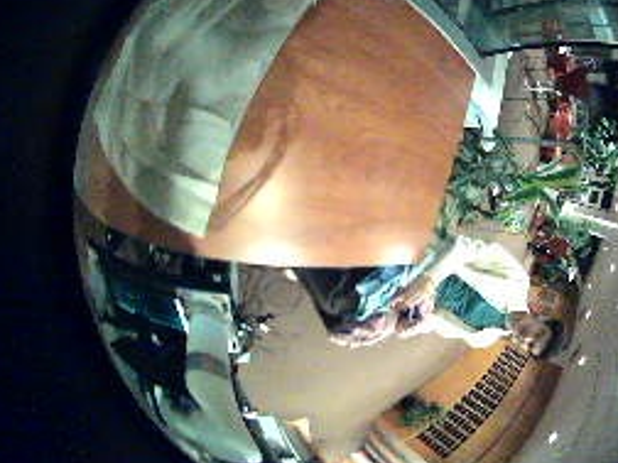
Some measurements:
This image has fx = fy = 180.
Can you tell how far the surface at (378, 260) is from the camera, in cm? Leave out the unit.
41

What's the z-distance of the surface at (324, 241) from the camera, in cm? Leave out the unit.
36

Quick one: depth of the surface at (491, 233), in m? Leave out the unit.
1.33

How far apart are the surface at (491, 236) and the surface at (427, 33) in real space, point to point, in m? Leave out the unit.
2.14

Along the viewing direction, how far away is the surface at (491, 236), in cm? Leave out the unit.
133

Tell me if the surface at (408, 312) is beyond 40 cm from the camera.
yes

